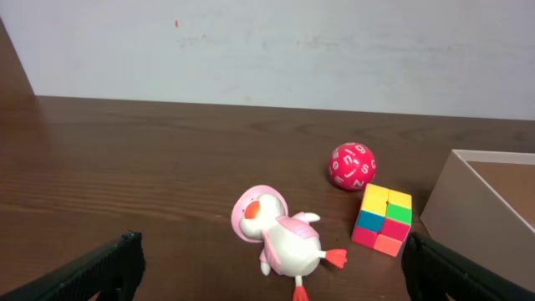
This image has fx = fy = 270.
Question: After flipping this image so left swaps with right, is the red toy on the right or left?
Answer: left

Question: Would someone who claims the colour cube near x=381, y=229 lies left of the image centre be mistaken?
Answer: yes

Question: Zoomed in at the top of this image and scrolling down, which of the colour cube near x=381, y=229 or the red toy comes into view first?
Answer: the red toy

